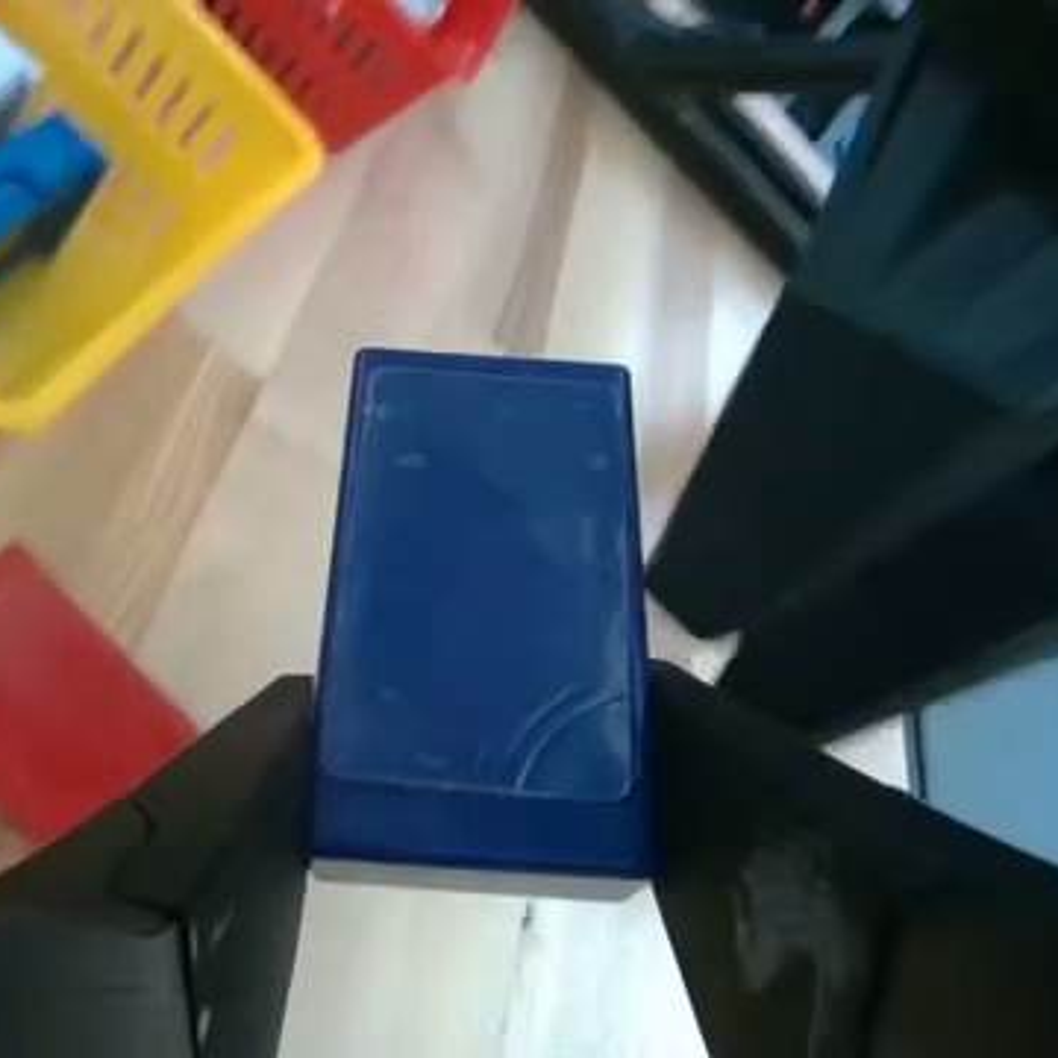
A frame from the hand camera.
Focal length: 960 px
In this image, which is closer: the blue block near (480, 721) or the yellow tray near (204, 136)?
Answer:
The blue block sits closer.
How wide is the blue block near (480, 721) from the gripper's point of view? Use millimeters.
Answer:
It measures about 34 millimeters.
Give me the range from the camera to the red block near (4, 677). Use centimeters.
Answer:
About 16.9 centimeters.
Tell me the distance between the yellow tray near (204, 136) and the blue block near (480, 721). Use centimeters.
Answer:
It comes to 16.9 centimeters.
